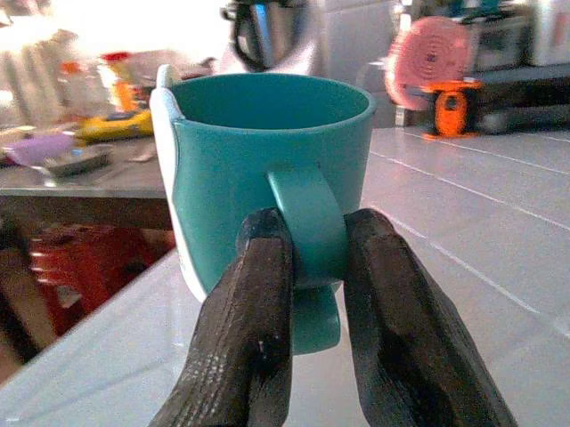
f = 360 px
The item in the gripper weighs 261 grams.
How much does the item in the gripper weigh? It weighs 261 grams.
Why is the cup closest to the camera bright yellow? The cup closest to the camera is actually teal, not yellow.
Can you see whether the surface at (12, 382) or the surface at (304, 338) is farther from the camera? The surface at (12, 382) is the more distant one.
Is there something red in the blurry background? Yes, there is.
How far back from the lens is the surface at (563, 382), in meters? About 0.169 m.
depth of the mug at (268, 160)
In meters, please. Estimated at 0.101 m.
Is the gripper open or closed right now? Closed around a handle.
